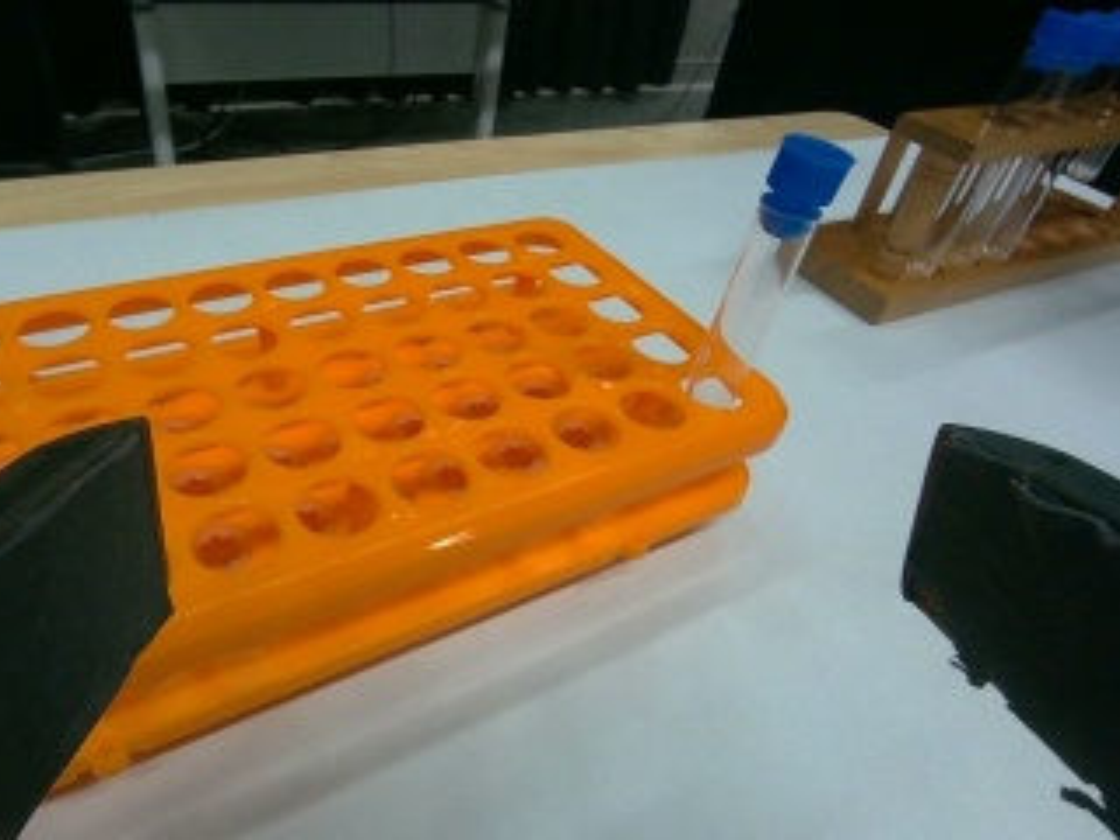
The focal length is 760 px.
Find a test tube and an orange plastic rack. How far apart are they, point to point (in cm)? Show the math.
Test tube: at (810, 166), depth ≈ 16.5 cm
Orange plastic rack: at (432, 435), depth ≈ 18.6 cm
Offset across the image ≈ 10.3 cm
Depth offset = 18.6 - 16.5 = 2.1 cm
Distance = √(offset across the image² + depth offset²) = √(10.3² + 2.1²) = 10.5 cm
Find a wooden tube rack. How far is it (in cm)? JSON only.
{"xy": [1083, 236], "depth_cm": 42.0}
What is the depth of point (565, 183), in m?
0.431
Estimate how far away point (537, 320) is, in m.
0.238
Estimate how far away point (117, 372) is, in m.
0.192
